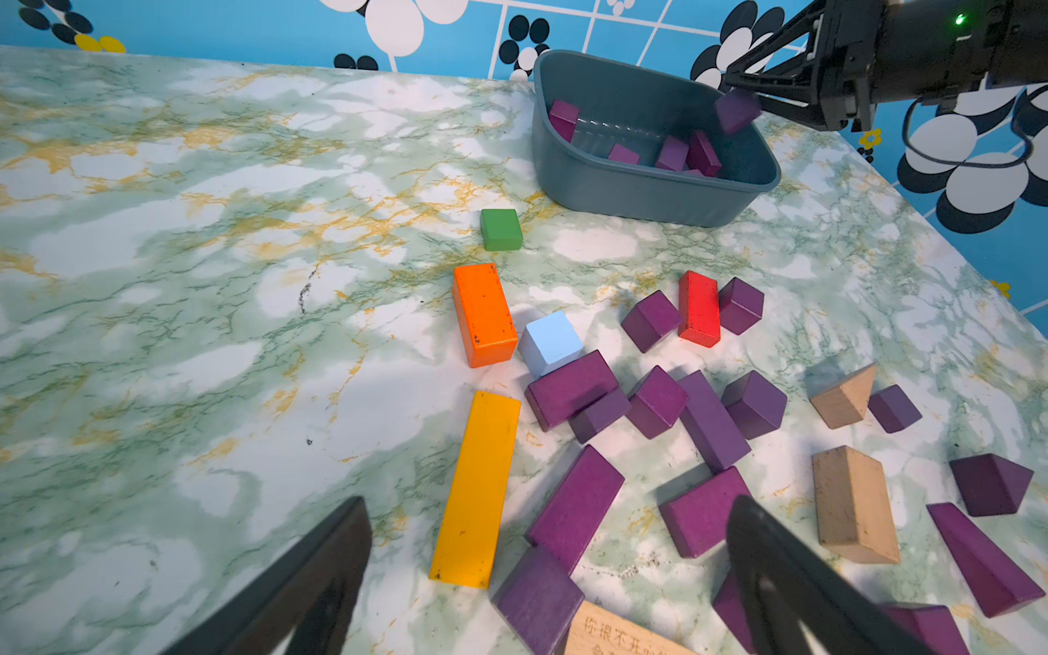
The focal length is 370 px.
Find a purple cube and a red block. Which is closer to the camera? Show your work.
Purple cube: pixel (569, 519), depth ~ 20.3 cm
Red block: pixel (700, 305), depth ~ 31.2 cm
Compare the depths: 20.3 < 31.2
Answer: purple cube
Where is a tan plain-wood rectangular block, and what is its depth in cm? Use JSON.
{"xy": [853, 508], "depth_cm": 23.5}
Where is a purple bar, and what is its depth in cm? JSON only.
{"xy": [576, 385], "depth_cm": 24.5}
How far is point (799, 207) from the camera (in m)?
0.464
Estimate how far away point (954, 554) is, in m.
0.267
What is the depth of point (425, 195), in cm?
31.4
